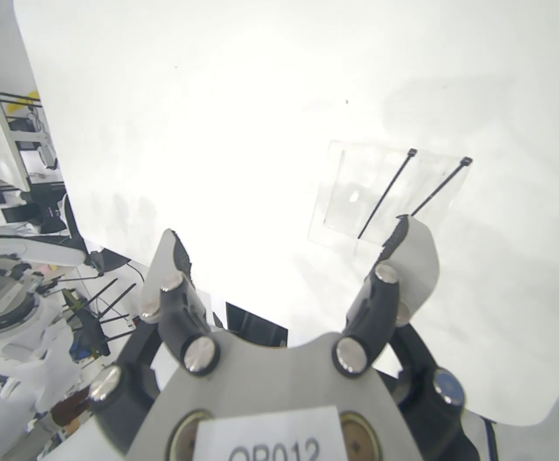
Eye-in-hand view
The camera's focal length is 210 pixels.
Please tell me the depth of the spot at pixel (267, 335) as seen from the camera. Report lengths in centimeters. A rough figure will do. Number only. 84
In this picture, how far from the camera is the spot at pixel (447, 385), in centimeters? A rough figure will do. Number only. 6
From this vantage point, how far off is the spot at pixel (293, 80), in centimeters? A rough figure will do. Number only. 20
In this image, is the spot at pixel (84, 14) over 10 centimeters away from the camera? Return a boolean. true
